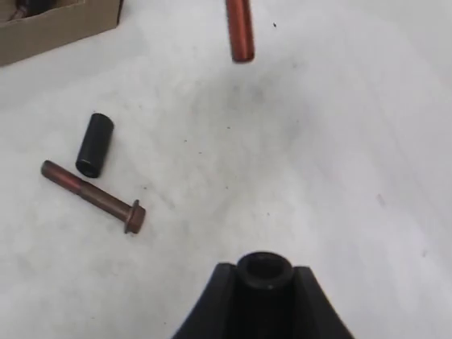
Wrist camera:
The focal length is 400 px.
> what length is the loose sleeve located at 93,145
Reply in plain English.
Roughly 1.7 inches.
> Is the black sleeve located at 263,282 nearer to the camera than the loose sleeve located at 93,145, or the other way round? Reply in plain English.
The black sleeve, by the look of it.
